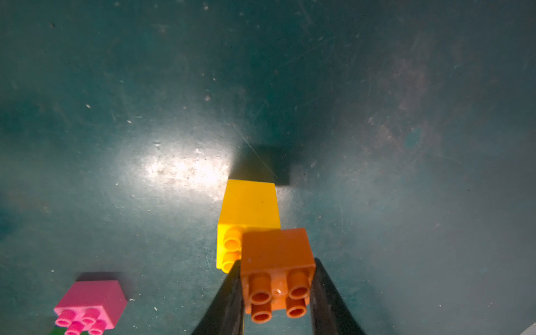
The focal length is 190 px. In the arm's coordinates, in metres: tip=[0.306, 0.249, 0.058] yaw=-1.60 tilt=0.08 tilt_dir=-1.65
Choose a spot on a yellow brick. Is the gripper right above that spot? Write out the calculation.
Yellow brick: pixel (250, 212)
Going straight down, the gripper lands at: (271, 272)
Gap right in the image ~ -0.011 m
Gap up in the image ~ 0.022 m
Image right, in the arm's axes = (cos(yaw), sin(yaw)) = (cos(-1.60), sin(-1.60)) = (-0.029, -1.000)
Image up, in the arm's axes = (-sin(yaw), cos(yaw)) = (1.000, -0.029)
Move = gap right * image right + gap up * image up = -0.011 * (-0.029, -1.000) + 0.022 * (1.000, -0.029) = (0.022, 0.010) m
New position = tip + move = (0.306, 0.249) + (0.022, 0.010) = (0.328, 0.259) m
Distance to move = sqrt(0.022**2 + 0.010**2) = 0.024 m
Lined up (within 0.02 m)? 0.024 >= 0.02, so no
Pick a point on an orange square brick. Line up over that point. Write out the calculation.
Orange square brick: pixel (278, 267)
Going straight down, the gripper lands at: (271, 272)
Gap right in the image ~ 0.001 m
Gap up in the image ~ 0.023 m
Image right, in the arm's axes = (cos(yaw), sin(yaw)) = (cos(-1.60), sin(-1.60)) = (-0.029, -1.000)
Image up, in the arm's axes = (-sin(yaw), cos(yaw)) = (1.000, -0.029)
Move = gap right * image right + gap up * image up = 0.001 * (-0.029, -1.000) + 0.023 * (1.000, -0.029) = (0.023, -0.002) m
New position = tip + move = (0.306, 0.249) + (0.023, -0.002) = (0.329, 0.247) m
Distance to move = sqrt(0.023**2 + (-0.002)**2) = 0.023 m
Lined up to begin with (within 0.02 m)? 0.023 >= 0.02, so no
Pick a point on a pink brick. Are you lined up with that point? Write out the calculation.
Pink brick: pixel (90, 308)
Going straight down, the gripper lands at: (271, 272)
Gap right in the image ~ -0.134 m
Gap up in the image ~ -0.066 m
Image right, in the arm's axes = (cos(yaw), sin(yaw)) = (cos(-1.60), sin(-1.60)) = (-0.029, -1.000)
Image up, in the arm's axes = (-sin(yaw), cos(yaw)) = (1.000, -0.029)
Move = gap right * image right + gap up * image up = -0.134 * (-0.029, -1.000) + (-0.066) * (1.000, -0.029) = (-0.062, 0.136) m
New position = tip + move = (0.306, 0.249) + (-0.062, 0.136) = (0.244, 0.385) m
Distance to move = sqrt((-0.062)**2 + 0.136**2) = 0.149 m
Lined up (within 0.02 m)? 0.149 >= 0.02, so no
